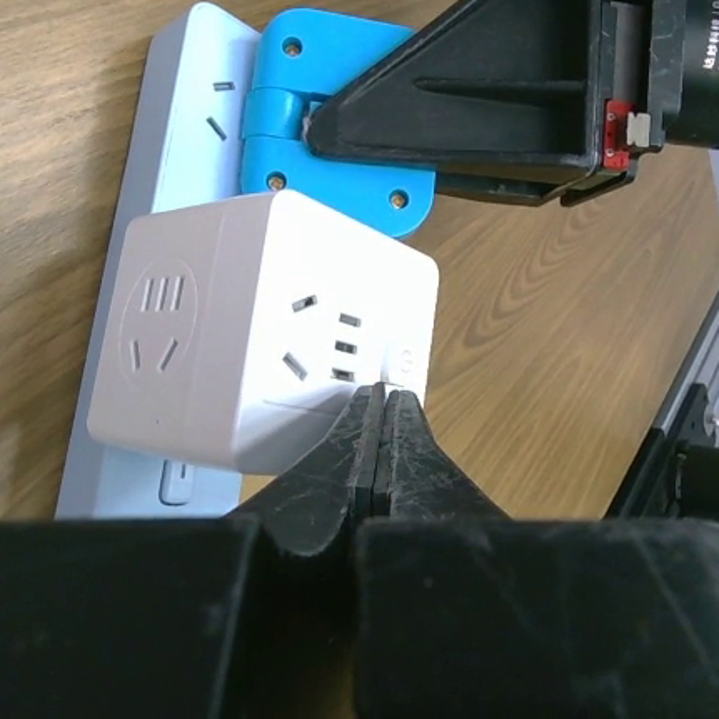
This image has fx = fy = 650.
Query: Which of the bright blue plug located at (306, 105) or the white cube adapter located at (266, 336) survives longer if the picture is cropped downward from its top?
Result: The white cube adapter
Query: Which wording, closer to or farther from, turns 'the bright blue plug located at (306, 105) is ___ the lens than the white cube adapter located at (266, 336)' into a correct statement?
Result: Farther from
